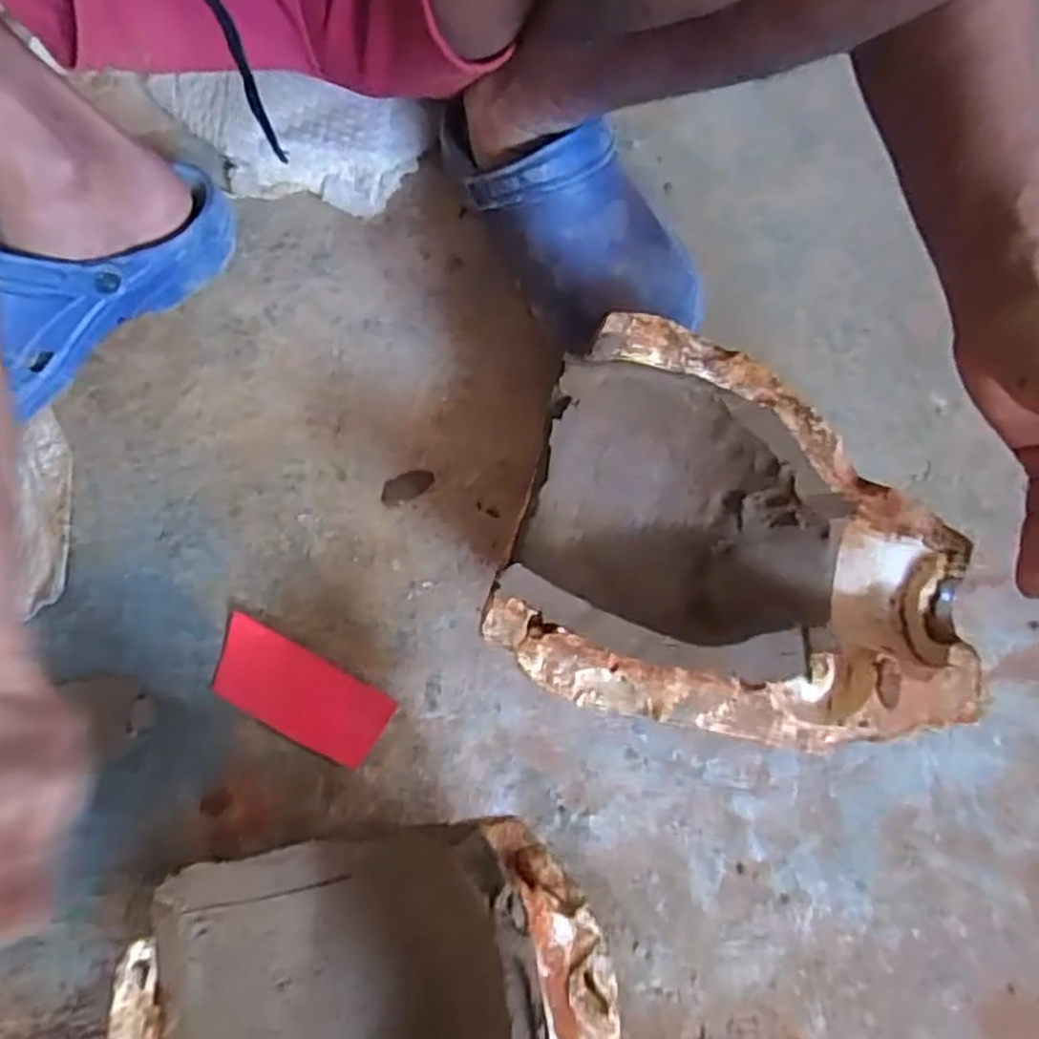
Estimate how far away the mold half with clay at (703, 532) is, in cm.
38.4
